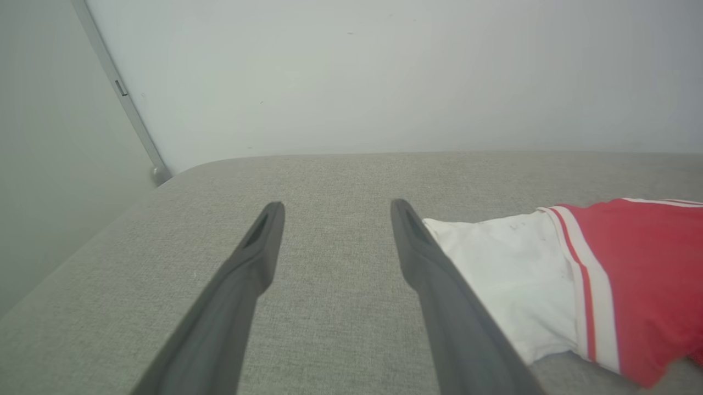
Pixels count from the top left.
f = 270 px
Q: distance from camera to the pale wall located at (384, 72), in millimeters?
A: The pale wall located at (384, 72) sits about 531 millimeters away.
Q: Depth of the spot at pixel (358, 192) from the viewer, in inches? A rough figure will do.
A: Looks like 13 inches.
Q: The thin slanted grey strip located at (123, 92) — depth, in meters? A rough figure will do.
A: 0.62 meters, roughly.
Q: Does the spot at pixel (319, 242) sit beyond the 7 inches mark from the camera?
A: yes
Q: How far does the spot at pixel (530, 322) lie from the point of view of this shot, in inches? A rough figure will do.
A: Looks like 7 inches.
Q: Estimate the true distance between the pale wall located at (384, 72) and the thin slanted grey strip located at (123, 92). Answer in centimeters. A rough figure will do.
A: It's about 62 centimeters.
